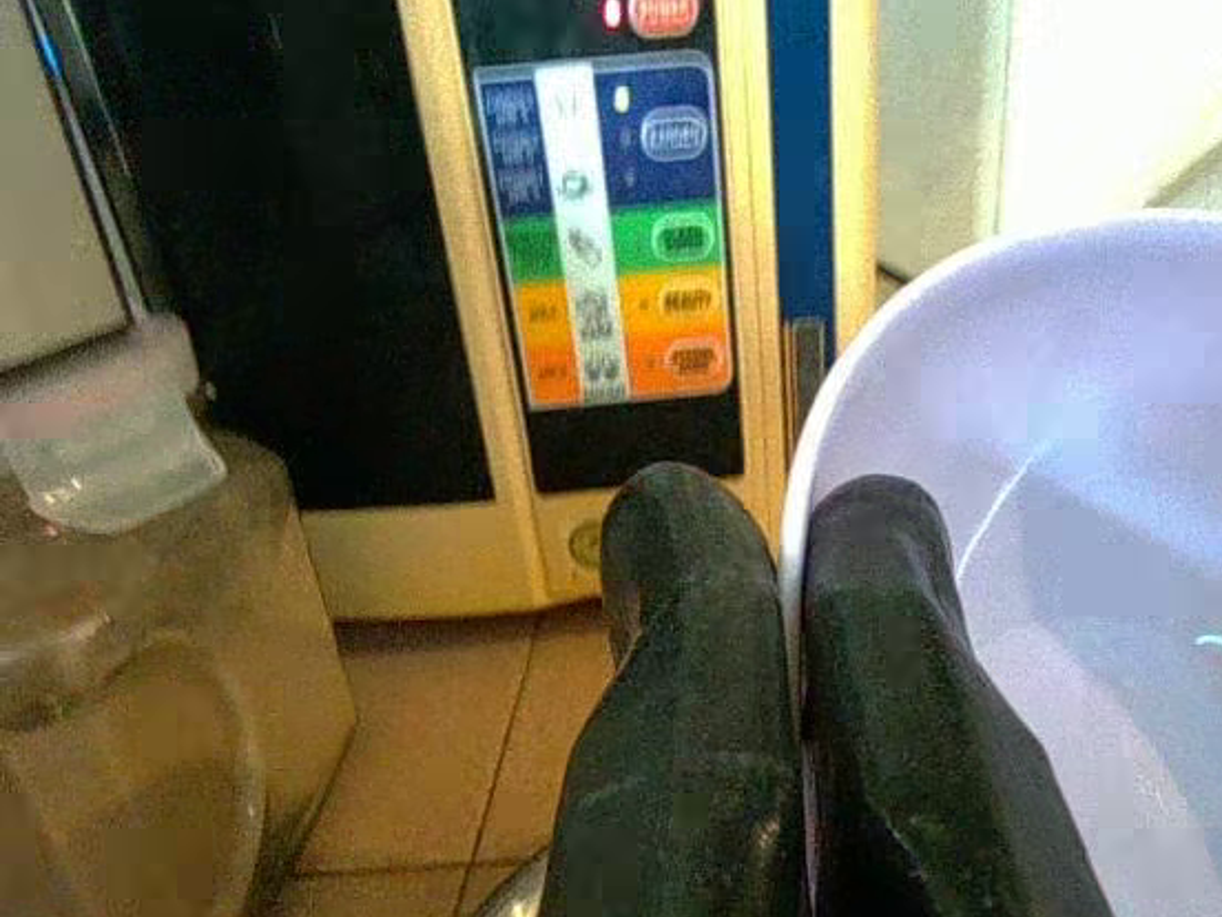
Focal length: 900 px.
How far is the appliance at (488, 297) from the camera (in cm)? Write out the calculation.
Actual span ≈ 22.1 cm
Edges: (173, 297), (873, 297)
Span in the image = 873 - 173 = 700 px
Distance from the camera = focal length × actual span / span in the image = 900 × 22.1 / 700 = 28.4 cm
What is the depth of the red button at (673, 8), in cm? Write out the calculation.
Actual span ≈ 1.9 cm
Edges: (629, 8), (698, 8)
Span in the image = 698 - 629 = 69 px
Distance from the camera = focal length × actual span / span in the image = 900 × 1.9 / 69 = 24.8 cm
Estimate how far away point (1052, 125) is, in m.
0.424
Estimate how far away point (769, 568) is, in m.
0.087
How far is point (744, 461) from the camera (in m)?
0.307
